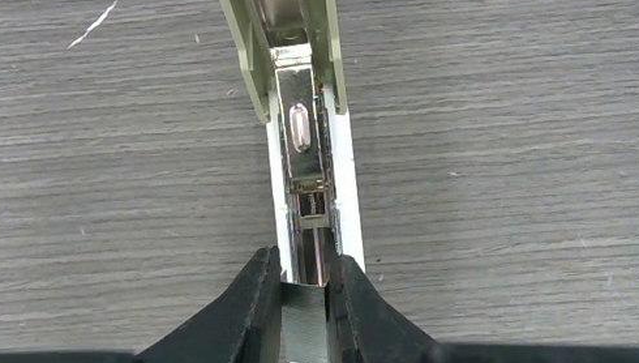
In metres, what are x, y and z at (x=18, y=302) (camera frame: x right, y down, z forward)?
(-0.116, 0.046, 0.212)

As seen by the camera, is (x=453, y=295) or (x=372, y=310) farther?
(x=453, y=295)

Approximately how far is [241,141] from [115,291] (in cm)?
7.4

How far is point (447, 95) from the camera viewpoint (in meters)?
0.207

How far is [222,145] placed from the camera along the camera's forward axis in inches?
8.32

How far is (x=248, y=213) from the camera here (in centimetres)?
20.8

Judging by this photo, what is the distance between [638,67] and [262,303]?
0.170 m

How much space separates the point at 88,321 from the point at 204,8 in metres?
0.127

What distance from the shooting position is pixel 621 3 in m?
0.205

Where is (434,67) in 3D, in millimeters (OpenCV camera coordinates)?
(42, -42, 208)

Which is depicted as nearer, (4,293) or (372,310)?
(372,310)

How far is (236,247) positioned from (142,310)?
43 mm

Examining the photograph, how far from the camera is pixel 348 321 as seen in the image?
0.097 metres

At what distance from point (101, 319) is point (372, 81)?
0.443 ft

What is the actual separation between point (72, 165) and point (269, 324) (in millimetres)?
146

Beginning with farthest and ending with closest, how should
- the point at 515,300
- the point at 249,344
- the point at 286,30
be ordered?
the point at 515,300
the point at 286,30
the point at 249,344

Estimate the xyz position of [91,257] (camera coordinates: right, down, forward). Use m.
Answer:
(-0.087, 0.029, 0.211)

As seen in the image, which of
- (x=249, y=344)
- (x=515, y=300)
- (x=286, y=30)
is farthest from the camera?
(x=515, y=300)

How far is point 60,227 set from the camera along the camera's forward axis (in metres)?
0.213

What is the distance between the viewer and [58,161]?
0.215 metres

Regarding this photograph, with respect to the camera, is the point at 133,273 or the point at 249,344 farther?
the point at 133,273

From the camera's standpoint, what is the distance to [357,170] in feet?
0.678

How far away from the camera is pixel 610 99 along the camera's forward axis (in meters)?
0.203
